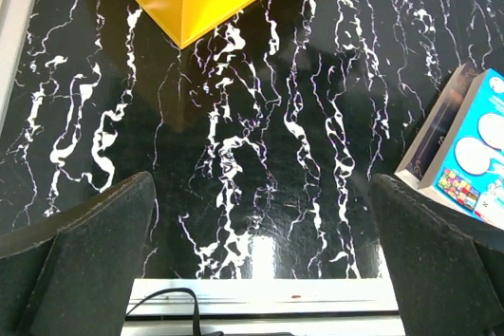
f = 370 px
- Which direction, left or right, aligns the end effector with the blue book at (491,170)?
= right
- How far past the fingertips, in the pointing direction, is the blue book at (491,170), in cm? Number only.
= 17
